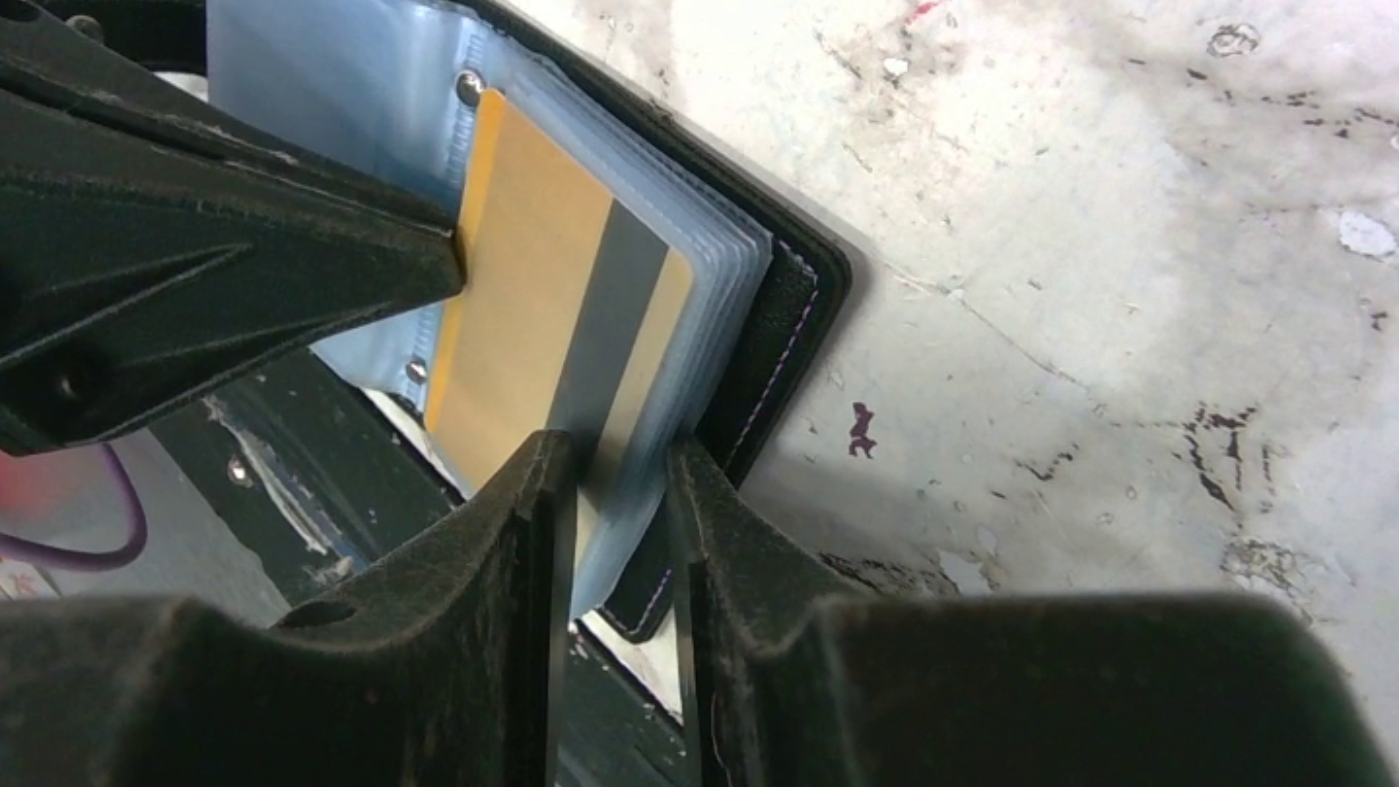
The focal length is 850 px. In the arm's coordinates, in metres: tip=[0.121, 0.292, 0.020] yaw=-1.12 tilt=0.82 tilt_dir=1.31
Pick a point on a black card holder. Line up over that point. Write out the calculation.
Black card holder: at (150, 18)
Spot straight below the gripper: (620, 449)
Gap right in the picture: about -0.128 m
Gap up in the picture: about 0.072 m
Picture right, in the arm's axes = (cos(yaw), sin(yaw)) = (cos(-1.12), sin(-1.12)) = (0.436, -0.900)
Picture up, in the arm's axes = (-sin(yaw), cos(yaw)) = (0.900, 0.436)
Move = gap right * picture right + gap up * picture up = -0.128 * (0.436, -0.900) + 0.072 * (0.900, 0.436) = (0.009, 0.147) m
Target = tip + move = (0.121, 0.292) + (0.009, 0.147) = (0.130, 0.439) m
Length of the move = sqrt(0.009^2 + 0.147^2) = 0.147 m
Lined up before the move (within 0.02 m)? 0.147 >= 0.02, so no
